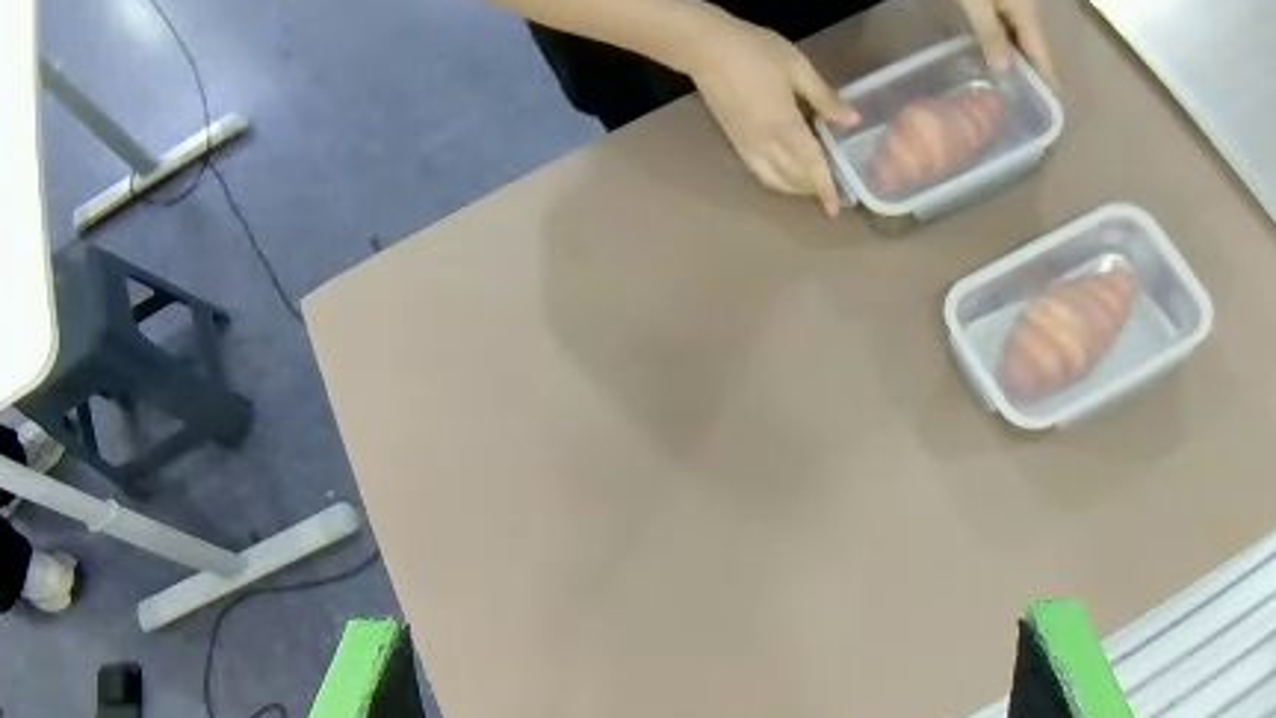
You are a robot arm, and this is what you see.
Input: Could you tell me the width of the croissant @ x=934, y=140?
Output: approximately 0.068 m
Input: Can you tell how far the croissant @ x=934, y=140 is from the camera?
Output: approximately 0.878 m
